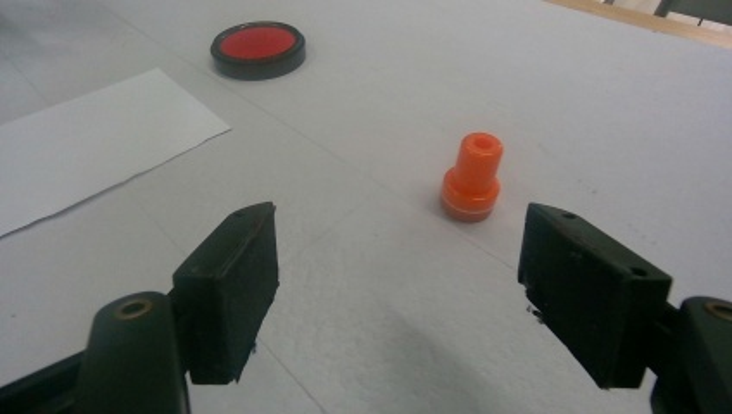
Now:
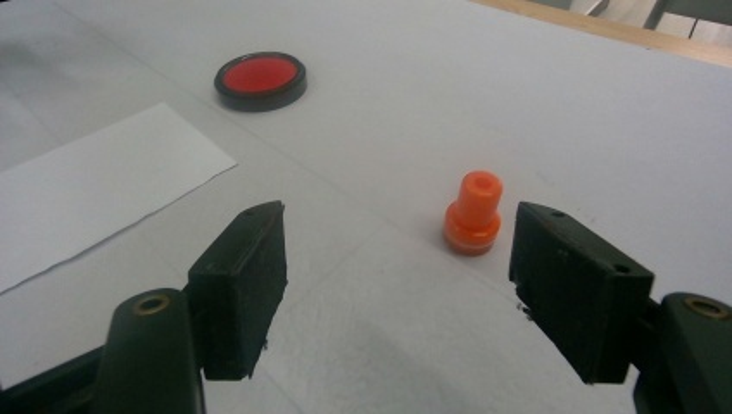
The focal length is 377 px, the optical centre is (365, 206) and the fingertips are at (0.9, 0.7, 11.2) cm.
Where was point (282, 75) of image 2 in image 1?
[280, 44]
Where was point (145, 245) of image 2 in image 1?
[133, 204]
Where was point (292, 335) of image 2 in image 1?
[281, 295]
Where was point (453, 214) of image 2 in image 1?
[451, 180]
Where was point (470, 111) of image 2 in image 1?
[471, 84]
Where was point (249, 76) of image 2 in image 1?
[246, 44]
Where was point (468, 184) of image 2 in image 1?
[467, 146]
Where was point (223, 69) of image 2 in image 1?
[220, 37]
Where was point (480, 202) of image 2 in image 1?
[480, 166]
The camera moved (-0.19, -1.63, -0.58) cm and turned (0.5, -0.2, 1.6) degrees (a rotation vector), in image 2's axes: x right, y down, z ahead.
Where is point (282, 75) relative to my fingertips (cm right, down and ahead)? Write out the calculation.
Match in image 1: (280, 44)
Lens distortion: small
Without the rotation = (280, 44) rotated by (-0.5, 0.2, -1.6) degrees = (277, 50)
Parallax in y = 50 - 75 = -25 px
Pixels from centre = 50 - 206 = -156 px
Depth = (focal length · move down - pixels from centre · move ahead) / parallax = (377 · (-1.63) - (-156) · (-0.58)) / (-25) = (-614.51 - 90.48) / (-25) = -704.99 / (-25) = 28.2 cm
Right of the camera = (x - centre x) · depth / focal length = (282 - 365) · 28.2 / 377 = -6.2 cm
Down from the camera = (y - centre y) · depth / focal length = (75 - 206) · 28.2 / 377 = -9.8 cm
Offset = (right, down, depth) - fingertips = (-6.2, -9.8, 28.2) - (0.9, 0.7, 11.2) = (-7.1, -10.5, 17.0) cm
Is that point where the fingertips would close? no
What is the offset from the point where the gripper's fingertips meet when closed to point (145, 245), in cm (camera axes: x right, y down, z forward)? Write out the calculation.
Match in image 1: (133, 204)
Lens distortion: small
Without the rotation = (133, 204) rotated by (-0.5, 0.2, -1.6) degrees = (135, 214)
Parallax in y = 214 - 245 = -31 px
Pixels from centre = 214 - 206 = 8 px
Depth = (focal length · move down - pixels from centre · move ahead) / parallax = (377 · (-1.63) - 8 · (-0.58)) / (-31) = (-614.51 - (-4.64)) / (-31) = -609.87 / (-31) = 19.7 cm
Right of the camera = (x - centre x) · depth / focal length = (145 - 365) · 19.7 / 377 = -11.5 cm
Down from the camera = (y - centre y) · depth / focal length = (245 - 206) · 19.7 / 377 = 2.0 cm
Offset = (right, down, depth) - fingertips = (-11.5, 2.0, 19.7) - (0.9, 0.7, 11.2) = (-12.4, 1.3, 8.5) cm
Is that point where the fingertips would close? no
